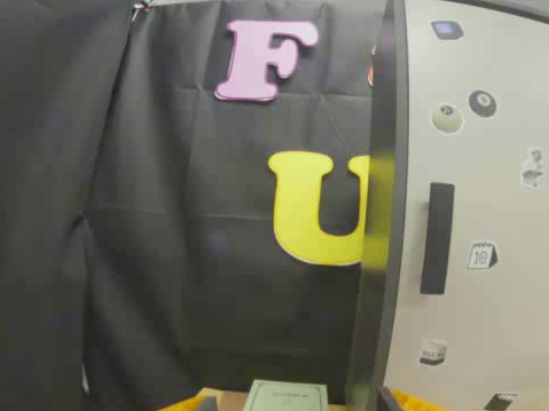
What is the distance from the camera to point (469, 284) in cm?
41.9

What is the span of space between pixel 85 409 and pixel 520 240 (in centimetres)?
119.2

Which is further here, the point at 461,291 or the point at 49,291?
the point at 49,291

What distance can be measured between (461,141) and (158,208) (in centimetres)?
78.9

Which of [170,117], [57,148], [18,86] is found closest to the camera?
[18,86]

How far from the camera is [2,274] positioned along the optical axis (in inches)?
26.40

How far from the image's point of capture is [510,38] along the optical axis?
43.2cm

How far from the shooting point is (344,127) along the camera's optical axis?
3.224 ft

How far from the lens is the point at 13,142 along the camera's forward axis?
71.3 centimetres

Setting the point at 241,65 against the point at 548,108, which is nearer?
the point at 548,108

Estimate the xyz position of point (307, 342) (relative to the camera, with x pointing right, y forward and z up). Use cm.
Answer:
(8.6, 91.9, -42.0)

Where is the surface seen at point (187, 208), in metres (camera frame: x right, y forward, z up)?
(-0.238, 0.978, -0.010)

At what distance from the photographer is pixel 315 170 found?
3.167 feet

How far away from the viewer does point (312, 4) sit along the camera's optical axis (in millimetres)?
1071

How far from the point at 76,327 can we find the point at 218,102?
2.740ft

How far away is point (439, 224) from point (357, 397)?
37.0cm

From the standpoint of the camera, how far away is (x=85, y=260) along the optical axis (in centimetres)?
92.4
